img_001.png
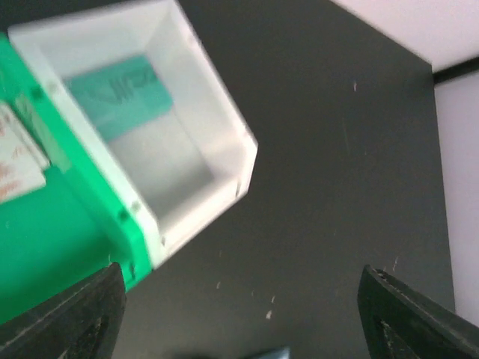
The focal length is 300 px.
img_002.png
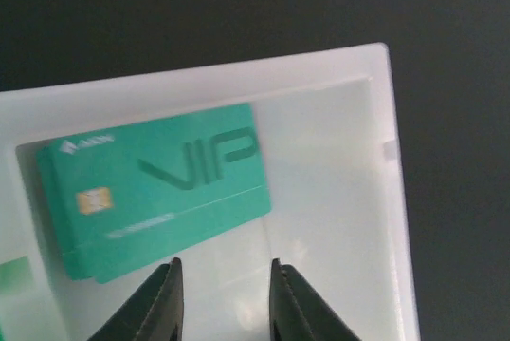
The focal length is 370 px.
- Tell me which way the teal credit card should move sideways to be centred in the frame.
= right
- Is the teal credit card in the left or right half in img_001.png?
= left
